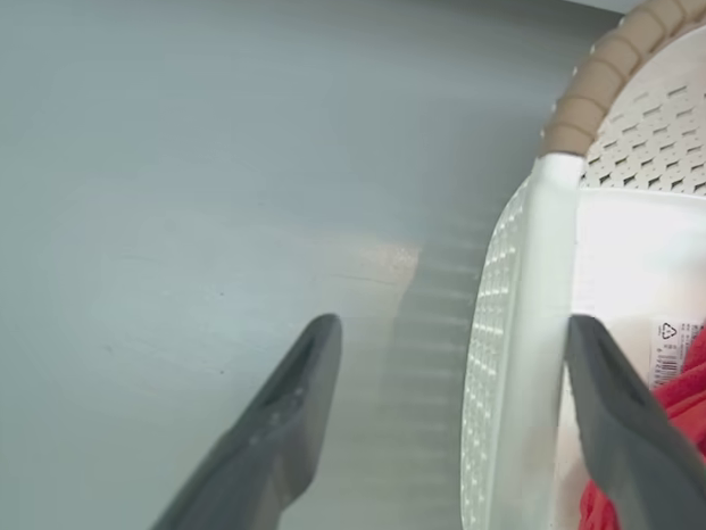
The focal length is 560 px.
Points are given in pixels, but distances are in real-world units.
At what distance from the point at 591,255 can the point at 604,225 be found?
0.044 feet

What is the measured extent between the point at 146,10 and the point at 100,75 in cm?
3.1

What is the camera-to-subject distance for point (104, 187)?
223 mm

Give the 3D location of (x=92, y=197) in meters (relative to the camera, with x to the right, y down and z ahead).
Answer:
(-0.094, -0.024, 0.222)

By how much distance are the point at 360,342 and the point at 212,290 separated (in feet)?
0.194

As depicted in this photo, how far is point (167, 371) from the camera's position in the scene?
216 mm

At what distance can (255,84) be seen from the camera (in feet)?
0.760

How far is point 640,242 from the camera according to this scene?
211 millimetres

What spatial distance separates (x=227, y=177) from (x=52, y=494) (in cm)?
13.2

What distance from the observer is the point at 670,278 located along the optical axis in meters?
0.210

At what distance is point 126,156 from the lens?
0.226 meters

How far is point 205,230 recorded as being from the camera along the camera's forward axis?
0.733 ft

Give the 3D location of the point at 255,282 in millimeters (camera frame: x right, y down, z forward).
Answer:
(-36, 7, 222)

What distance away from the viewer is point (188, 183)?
225 millimetres

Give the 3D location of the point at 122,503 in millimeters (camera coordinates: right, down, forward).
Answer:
(-84, 87, 210)

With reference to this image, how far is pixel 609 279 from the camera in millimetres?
210

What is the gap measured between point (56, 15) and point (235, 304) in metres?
0.127

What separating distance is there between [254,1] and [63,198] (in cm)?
10.4
